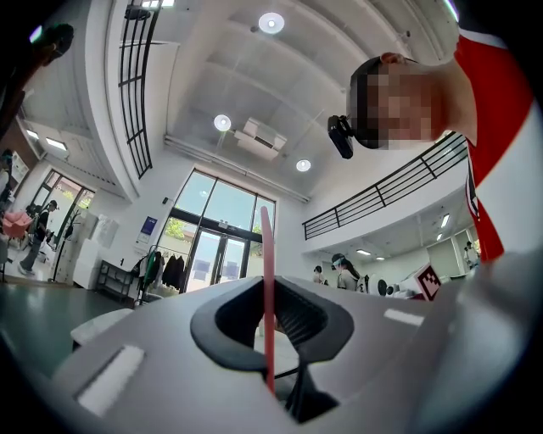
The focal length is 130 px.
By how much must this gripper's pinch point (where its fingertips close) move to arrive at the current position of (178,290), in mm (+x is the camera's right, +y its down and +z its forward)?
(-2307, 1844, 2428)

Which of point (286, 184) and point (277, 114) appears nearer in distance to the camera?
point (277, 114)

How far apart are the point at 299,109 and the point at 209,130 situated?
331.8 cm

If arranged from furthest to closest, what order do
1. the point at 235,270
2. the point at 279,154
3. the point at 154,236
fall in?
the point at 279,154, the point at 235,270, the point at 154,236

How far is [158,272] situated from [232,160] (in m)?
4.387

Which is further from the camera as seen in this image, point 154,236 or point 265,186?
point 265,186

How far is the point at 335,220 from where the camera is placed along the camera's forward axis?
4442mm

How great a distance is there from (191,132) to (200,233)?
13.057 ft

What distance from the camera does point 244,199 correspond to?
495.4 cm

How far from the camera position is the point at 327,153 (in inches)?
189.84

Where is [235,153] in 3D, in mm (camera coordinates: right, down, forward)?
(-1446, -2555, 4941)

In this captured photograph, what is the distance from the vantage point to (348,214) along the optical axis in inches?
159.48

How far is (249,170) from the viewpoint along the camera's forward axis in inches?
179.80

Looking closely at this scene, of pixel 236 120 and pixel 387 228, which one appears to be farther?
pixel 236 120

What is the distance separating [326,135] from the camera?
4.154 metres

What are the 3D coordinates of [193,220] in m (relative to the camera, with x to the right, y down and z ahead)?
(-2.276, 0.171, 3.447)

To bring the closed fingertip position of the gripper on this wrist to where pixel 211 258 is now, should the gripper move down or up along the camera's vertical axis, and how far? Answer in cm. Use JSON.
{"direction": "down", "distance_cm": 121.2}

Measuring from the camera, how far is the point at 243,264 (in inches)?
149.96

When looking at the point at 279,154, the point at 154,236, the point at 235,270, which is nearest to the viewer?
the point at 154,236

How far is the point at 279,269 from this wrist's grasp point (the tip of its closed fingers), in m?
4.516

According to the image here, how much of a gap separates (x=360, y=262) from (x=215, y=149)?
9462 mm

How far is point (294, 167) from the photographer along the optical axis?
18.252 ft

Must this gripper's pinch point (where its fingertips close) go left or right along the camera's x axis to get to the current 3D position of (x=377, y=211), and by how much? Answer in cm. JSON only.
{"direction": "right", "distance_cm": 305.8}

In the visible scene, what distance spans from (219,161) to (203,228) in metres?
2.355

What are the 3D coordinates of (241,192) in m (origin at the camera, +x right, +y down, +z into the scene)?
(-1.147, -0.886, 4.982)

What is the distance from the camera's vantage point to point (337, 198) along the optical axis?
181.06 inches

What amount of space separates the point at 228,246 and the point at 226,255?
0.303 m
